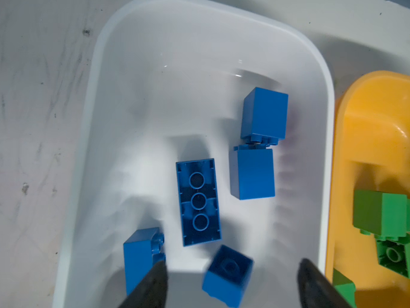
Question: What is the fingertip distance to the small blue brick at (228, 276)?
Answer: approximately 81 millimetres

Question: how far left-right is the blue bricks at (199, 201) relative to the hand
Answer: 26 millimetres left

Question: The white tub at (139, 64) — how much sideways and how much up or down to line up?
Answer: 72 millimetres left, 72 millimetres up

Question: gripper pushed 100 millimetres where it points... still short of the blue bricks at (199, 201)? (yes/no)
Answer: no

